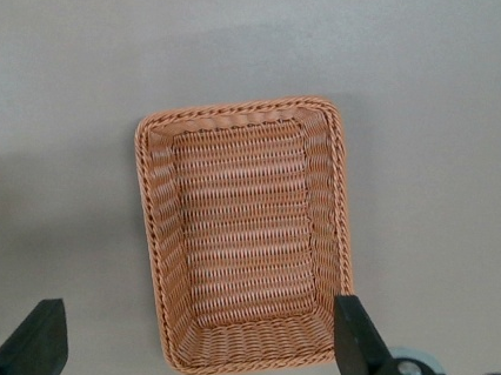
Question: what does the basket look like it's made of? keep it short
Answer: Woven wicker or a wicker-like material

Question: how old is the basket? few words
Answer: Can't tell from the photo

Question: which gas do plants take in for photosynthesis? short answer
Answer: Carbon dioxide

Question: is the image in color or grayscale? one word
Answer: Color

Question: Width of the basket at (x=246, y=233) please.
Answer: 24.3 centimetres

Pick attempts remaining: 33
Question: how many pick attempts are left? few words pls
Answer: 33 pick attempts

